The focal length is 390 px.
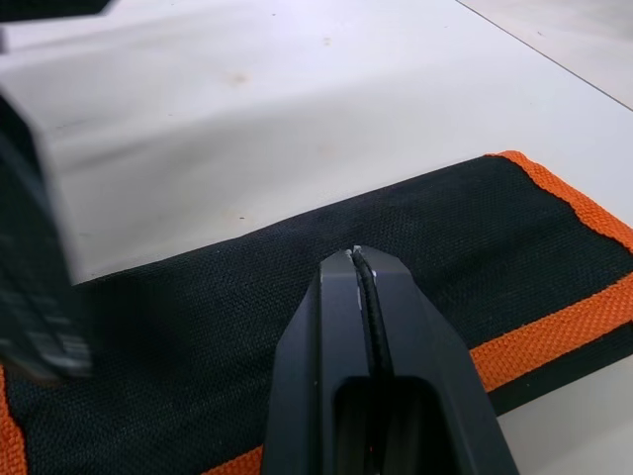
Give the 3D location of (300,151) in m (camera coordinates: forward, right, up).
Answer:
(0.162, -0.007, 0.036)

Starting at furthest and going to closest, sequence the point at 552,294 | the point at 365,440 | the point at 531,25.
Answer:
the point at 531,25 > the point at 552,294 > the point at 365,440

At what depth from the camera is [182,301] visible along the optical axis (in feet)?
0.338

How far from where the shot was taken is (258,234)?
125 millimetres

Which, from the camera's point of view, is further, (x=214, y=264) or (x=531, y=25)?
(x=531, y=25)

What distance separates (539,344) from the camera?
0.321 ft

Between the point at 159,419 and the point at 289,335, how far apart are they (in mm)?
40

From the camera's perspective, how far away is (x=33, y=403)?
87mm

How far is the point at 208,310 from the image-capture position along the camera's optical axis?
0.336ft

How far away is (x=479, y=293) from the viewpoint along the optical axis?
0.109 meters

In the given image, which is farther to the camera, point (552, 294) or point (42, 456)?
point (552, 294)

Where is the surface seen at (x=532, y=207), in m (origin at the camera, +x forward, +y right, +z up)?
(0.127, 0.070, 0.010)

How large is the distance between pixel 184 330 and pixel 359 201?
0.070 metres

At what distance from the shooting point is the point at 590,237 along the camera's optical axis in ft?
0.392

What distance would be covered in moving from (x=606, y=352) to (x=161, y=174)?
0.512ft

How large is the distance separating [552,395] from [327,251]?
0.218ft

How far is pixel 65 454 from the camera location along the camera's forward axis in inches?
3.21

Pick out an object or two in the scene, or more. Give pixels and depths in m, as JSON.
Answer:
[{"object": "fabric", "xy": [197, 297], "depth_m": 0.104}]
